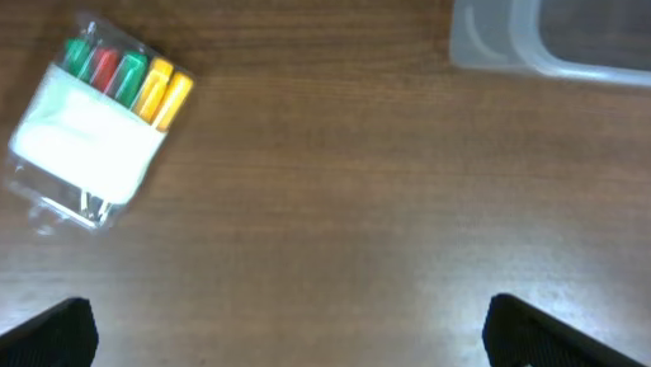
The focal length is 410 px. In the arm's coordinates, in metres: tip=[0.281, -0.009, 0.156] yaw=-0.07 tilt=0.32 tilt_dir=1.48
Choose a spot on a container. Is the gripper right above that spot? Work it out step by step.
Container: at (575, 10)
Where the gripper would land: (289, 191)
Offset right in the picture ≈ 0.171 m
Offset up in the picture ≈ 0.113 m
Picture right, in the arm's axes = (cos(yaw), sin(yaw)) = (cos(-0.07), sin(-0.07)) = (0.998, -0.070)
Picture up, in the arm's axes = (-sin(yaw), cos(yaw)) = (0.070, 0.998)
Move = offset right * picture right + offset up * picture up = 0.171 * (0.998, -0.070) + 0.113 * (0.070, 0.998) = (0.179, 0.101) m
Goal = tip + move = (0.281, -0.009) + (0.179, 0.101) = (0.460, 0.092) m
Length of the move = sqrt(0.179^2 + 0.101^2) = 0.206 m
Lined up (within 0.02 m)? 0.206 >= 0.02, so no
